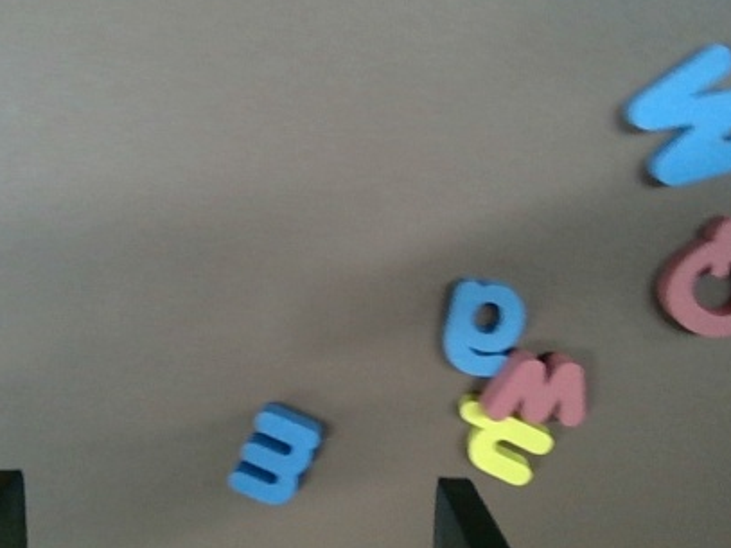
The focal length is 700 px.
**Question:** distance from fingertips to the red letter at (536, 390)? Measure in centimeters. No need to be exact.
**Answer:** 12

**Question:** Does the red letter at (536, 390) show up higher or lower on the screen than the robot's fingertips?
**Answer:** higher

